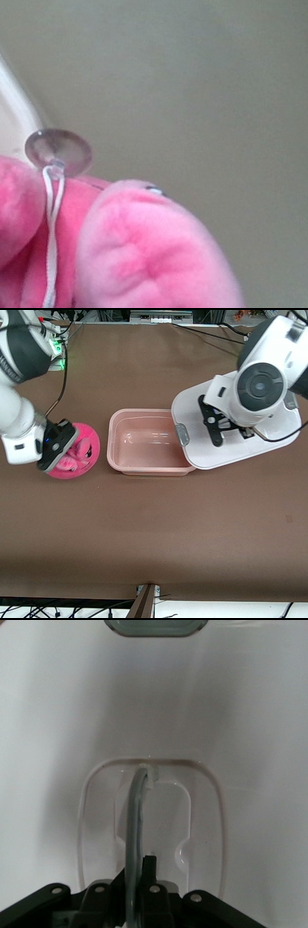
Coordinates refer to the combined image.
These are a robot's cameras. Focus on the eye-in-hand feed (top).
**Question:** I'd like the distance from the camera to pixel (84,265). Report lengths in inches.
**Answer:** 5.2 inches

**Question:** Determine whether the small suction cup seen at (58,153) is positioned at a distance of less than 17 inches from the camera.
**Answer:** Yes

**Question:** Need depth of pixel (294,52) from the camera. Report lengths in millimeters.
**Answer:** 464 millimeters

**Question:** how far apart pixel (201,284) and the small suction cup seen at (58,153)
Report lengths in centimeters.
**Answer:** 9.2 centimeters

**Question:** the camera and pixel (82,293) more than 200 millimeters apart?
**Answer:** No

